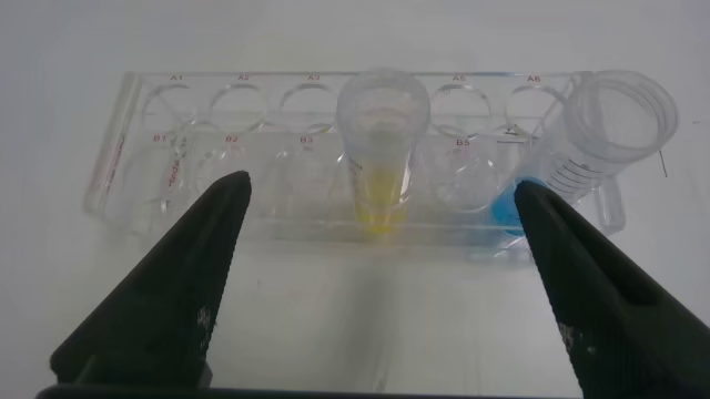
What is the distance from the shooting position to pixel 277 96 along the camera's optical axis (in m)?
0.27

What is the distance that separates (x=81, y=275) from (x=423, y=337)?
0.22 metres

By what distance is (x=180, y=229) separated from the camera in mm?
91

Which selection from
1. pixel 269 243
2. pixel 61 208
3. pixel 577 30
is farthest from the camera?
pixel 577 30

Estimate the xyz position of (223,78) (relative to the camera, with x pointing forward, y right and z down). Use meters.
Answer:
(0.282, -0.101, -0.098)

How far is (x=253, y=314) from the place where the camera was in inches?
8.41

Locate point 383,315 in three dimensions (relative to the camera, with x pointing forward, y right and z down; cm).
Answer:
(20.9, 1.8, 6.5)

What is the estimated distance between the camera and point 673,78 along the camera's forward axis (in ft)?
0.84

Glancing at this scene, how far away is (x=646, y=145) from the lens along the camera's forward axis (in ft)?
0.37

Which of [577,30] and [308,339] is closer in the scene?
[308,339]

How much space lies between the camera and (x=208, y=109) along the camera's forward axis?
0.27m

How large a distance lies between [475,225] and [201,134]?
200mm

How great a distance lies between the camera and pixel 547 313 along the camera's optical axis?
0.670ft

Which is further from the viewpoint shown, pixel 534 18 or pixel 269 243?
pixel 534 18

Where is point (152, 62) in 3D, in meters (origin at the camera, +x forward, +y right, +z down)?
(0.293, -0.164, -0.116)

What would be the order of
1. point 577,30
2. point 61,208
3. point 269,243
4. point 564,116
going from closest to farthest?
point 564,116 → point 269,243 → point 61,208 → point 577,30

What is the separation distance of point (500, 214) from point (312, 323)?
4.82 inches

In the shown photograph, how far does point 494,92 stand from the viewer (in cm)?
26.1

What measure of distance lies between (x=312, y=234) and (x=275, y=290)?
4.1 cm

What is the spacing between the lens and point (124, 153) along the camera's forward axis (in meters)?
0.26

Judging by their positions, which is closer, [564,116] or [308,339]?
[564,116]

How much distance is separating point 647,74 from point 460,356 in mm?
242
